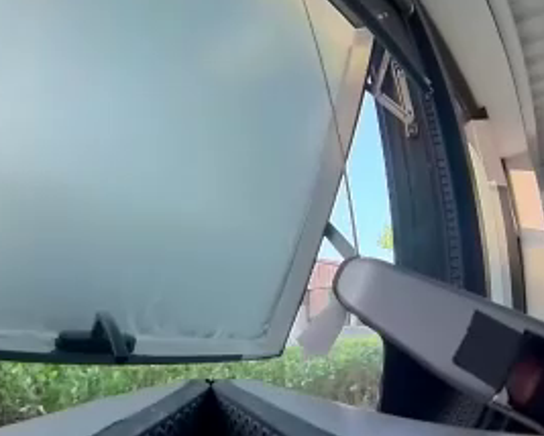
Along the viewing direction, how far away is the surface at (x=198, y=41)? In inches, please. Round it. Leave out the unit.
18

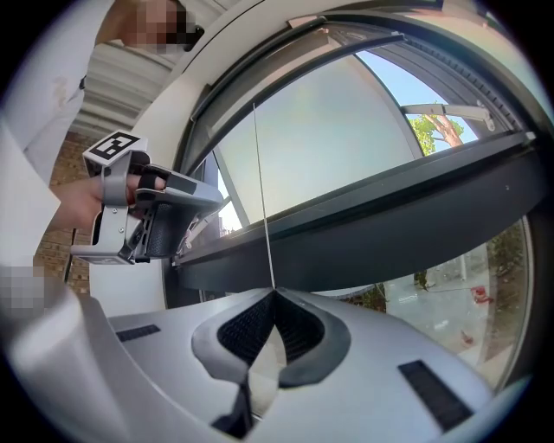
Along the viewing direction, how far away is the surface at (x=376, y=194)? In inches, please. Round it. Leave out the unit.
4

